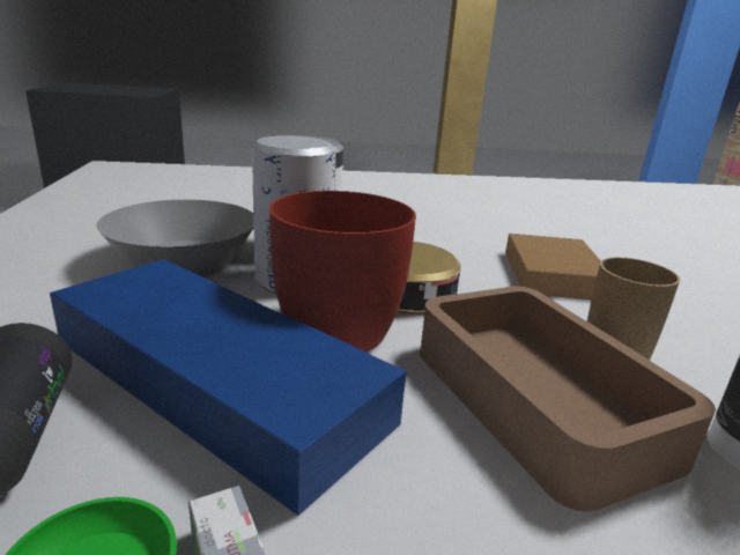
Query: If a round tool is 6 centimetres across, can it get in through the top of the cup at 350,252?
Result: Yes.
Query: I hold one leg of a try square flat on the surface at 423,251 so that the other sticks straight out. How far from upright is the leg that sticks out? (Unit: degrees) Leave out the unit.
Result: 0
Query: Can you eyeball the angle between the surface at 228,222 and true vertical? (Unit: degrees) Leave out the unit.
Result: 33
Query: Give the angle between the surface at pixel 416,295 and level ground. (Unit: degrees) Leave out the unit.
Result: 90
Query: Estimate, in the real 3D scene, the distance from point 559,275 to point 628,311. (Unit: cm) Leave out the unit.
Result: 12
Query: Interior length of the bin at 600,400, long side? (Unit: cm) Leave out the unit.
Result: 14
